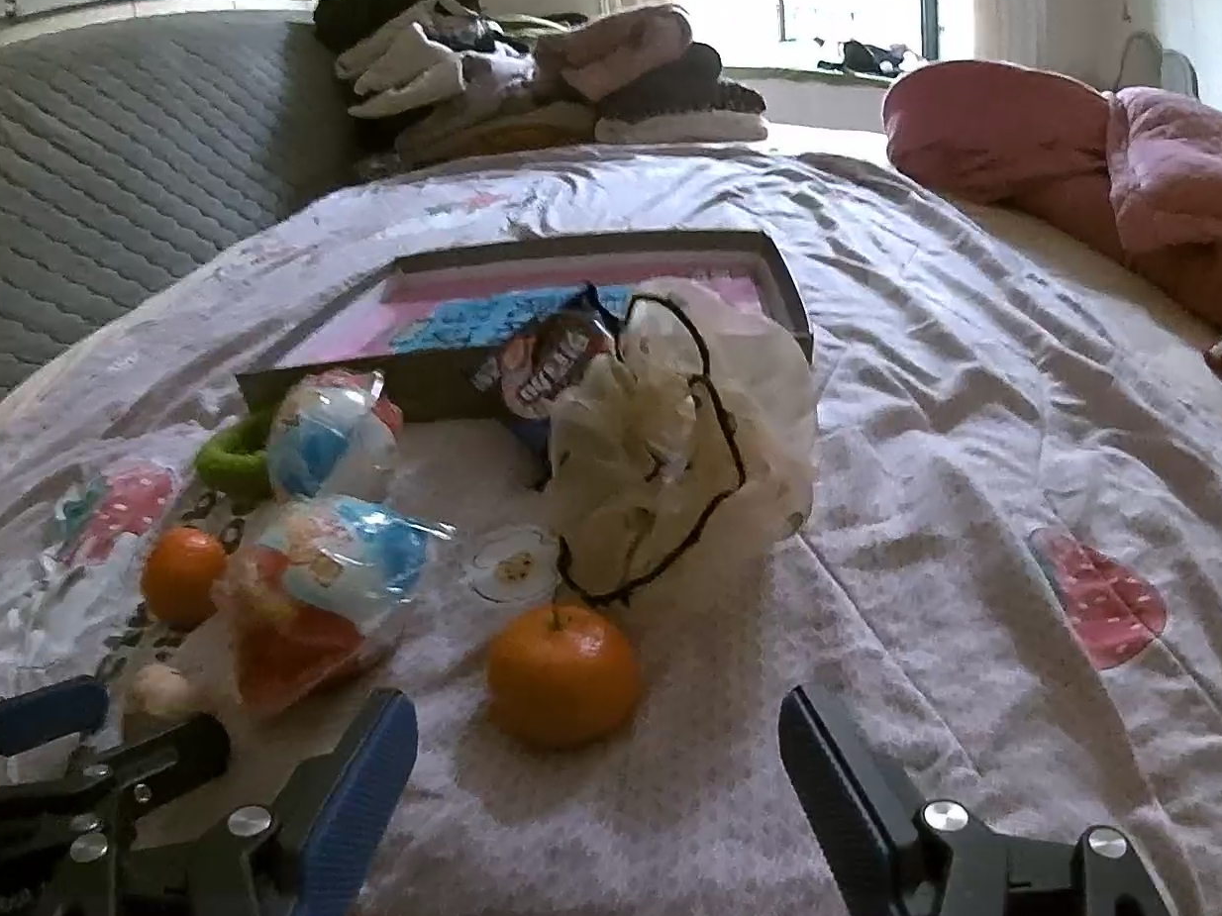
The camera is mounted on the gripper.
The orange located at (561,666) measures 3.9 centimetres across.
The real-world distance between the orange located at (561,666) and the dark snack packet located at (551,350) is approximately 13.4 centimetres.
In the comparison between the dark snack packet and the orange located at (561,666), the closer to the camera is the orange.
